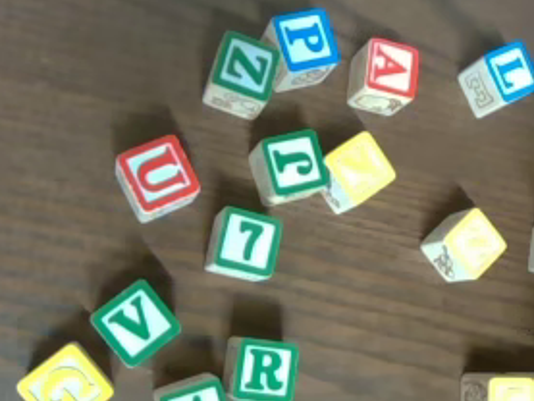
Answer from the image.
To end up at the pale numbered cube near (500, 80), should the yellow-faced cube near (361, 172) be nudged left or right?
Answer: right
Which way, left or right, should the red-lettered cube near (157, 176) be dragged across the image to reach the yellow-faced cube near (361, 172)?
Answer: right
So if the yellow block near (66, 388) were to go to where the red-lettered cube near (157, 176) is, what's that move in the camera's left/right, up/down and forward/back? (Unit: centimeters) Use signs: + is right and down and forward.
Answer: [3, -10, 2]
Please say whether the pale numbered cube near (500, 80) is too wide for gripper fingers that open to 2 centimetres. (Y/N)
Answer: Y.
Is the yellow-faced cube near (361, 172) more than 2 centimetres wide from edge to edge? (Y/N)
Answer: Y.
